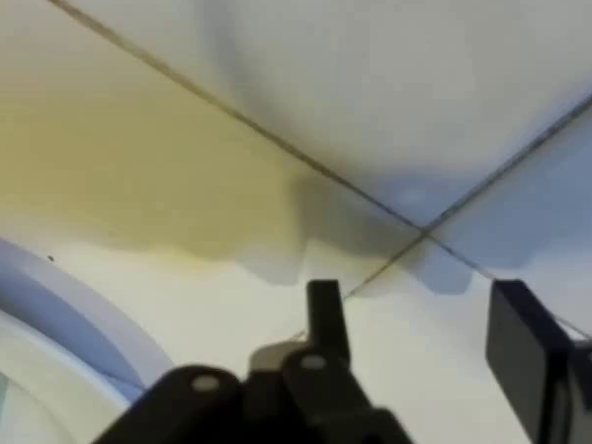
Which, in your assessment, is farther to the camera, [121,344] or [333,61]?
[121,344]

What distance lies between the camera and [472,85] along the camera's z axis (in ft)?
0.487

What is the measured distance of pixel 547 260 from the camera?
18.0 centimetres

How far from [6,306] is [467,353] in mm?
133

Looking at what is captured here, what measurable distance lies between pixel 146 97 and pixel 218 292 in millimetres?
63

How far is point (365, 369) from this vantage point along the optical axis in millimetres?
216

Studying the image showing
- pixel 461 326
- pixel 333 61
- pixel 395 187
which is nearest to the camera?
pixel 333 61

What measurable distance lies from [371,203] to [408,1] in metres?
0.050

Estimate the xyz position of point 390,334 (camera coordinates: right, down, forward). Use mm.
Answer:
(27, 32, 204)

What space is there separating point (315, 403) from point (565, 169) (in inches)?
3.34

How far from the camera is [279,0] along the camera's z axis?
0.138 meters

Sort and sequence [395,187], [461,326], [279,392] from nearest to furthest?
[279,392], [395,187], [461,326]

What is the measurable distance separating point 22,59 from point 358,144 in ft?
0.240

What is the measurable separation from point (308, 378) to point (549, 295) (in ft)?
0.306

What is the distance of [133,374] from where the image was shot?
0.738 ft

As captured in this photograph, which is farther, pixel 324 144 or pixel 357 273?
pixel 357 273

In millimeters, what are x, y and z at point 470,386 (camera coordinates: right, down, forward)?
(52, 49, 217)

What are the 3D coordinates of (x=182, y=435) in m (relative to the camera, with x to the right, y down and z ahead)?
(-0.016, 0.031, 0.104)

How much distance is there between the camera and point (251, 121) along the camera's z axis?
0.158 metres

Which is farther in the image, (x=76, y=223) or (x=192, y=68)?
(x=76, y=223)

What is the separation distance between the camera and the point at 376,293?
193mm

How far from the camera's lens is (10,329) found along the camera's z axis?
0.594 ft

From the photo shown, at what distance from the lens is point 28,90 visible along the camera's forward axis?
15.7 cm
